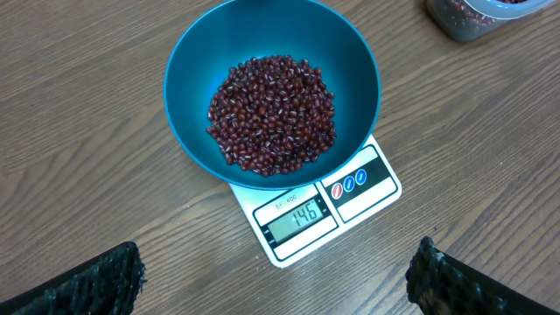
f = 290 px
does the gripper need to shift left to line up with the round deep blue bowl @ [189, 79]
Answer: yes
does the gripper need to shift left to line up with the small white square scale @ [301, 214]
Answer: no
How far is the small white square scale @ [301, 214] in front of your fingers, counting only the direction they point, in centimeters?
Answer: 15.5 centimeters along the approach axis.
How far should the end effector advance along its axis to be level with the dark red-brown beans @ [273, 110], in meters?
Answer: I'd say 0.179 meters.
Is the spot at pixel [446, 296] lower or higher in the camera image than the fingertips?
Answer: The spot at pixel [446, 296] is lower in the camera image.
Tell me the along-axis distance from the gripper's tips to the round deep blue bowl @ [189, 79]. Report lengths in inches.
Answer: Around 7.1 inches to go.
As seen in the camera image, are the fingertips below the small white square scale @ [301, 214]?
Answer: Yes.
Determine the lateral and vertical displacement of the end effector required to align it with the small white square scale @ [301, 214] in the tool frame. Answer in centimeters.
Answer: You'd move 2.1 centimeters to the right and 10.0 centimeters down.
